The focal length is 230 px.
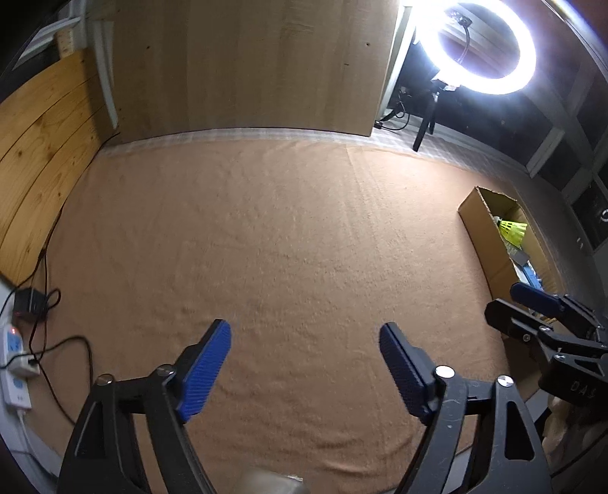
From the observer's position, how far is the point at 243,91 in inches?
13.57

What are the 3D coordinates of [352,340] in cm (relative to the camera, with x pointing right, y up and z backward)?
(4.9, -8.4, -22.8)

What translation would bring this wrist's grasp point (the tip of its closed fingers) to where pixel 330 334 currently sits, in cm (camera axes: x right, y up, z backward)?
(2.6, -4.2, -9.8)

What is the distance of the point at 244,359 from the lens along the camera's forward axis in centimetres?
20.4

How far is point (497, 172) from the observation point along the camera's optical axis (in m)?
0.542

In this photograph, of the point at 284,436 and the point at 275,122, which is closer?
the point at 284,436

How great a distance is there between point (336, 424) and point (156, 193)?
379 mm

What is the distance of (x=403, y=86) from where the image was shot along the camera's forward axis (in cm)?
42.8

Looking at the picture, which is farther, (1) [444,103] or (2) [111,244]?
(1) [444,103]

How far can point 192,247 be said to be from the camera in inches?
10.09

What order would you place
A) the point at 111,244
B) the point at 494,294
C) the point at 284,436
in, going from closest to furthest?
the point at 284,436 → the point at 111,244 → the point at 494,294

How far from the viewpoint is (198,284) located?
23.5cm

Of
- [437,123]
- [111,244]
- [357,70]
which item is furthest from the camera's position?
[437,123]

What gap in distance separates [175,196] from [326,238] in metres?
0.223

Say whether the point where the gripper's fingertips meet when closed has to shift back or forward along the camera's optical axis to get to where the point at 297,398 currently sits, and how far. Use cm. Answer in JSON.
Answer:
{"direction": "forward", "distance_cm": 6.1}

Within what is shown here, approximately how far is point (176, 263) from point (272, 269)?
0.376ft

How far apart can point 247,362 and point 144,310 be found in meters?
0.129

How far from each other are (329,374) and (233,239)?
0.609ft

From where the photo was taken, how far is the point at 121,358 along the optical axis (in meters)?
0.176

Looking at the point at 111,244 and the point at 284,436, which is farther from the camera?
the point at 111,244

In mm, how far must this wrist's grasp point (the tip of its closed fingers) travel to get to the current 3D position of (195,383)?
74

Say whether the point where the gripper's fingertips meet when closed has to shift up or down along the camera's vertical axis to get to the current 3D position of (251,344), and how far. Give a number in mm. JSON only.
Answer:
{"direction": "down", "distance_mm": 49}

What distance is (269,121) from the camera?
0.404 metres

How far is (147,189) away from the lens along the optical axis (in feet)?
0.961

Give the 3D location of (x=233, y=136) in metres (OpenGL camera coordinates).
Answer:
(-0.136, 0.231, -0.384)

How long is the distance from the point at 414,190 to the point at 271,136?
282 mm

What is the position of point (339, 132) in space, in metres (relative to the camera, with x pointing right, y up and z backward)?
(0.071, 0.268, -0.439)
